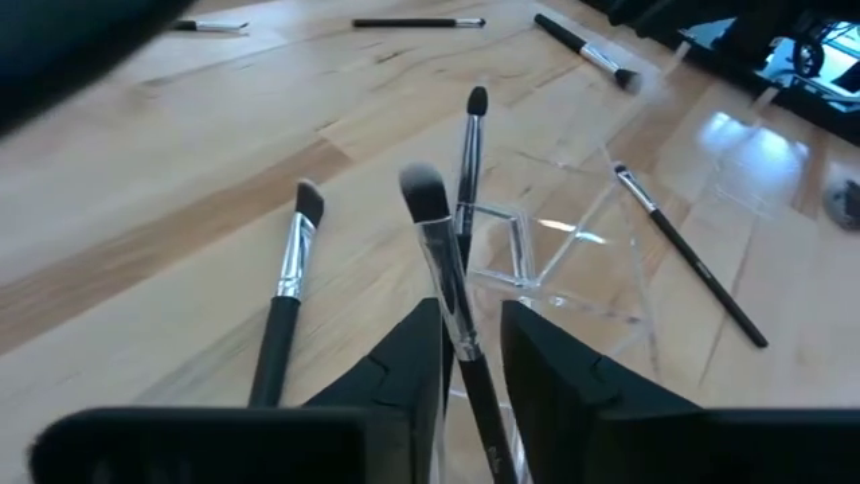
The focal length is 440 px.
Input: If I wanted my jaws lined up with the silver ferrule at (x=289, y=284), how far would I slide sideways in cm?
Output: The horizontal offset in the image from the tool tip to the silver ferrule at (x=289, y=284) is 7.6 centimeters to the left.
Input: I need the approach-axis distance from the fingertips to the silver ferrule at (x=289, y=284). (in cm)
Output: Looking down the gripper's axis, the fingertips are behind the silver ferrule at (x=289, y=284) by 8.5 centimeters.
